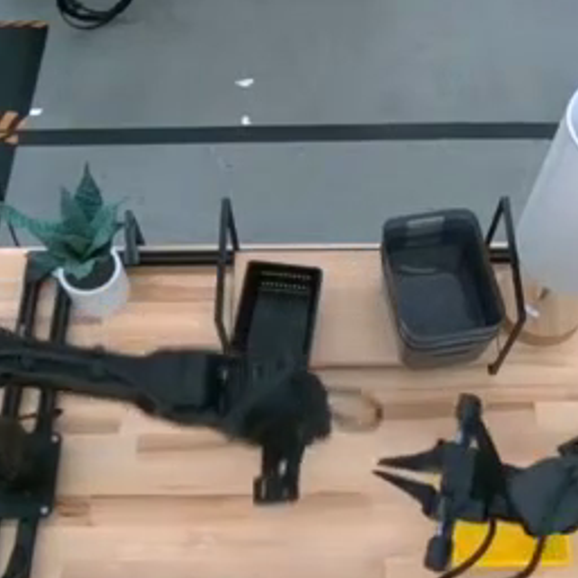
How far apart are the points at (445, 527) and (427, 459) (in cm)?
7.0
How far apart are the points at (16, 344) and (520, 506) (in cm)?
49.8
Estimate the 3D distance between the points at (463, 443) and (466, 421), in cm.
3.1
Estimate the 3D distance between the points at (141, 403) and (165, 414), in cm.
2.7
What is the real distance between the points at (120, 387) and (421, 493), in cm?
31.4
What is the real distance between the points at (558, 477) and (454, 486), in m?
0.093
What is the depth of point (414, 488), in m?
0.734
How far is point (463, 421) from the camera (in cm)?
72.8
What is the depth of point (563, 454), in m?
0.677
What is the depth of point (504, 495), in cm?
69.5
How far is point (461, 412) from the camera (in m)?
0.732
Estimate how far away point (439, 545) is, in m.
0.693
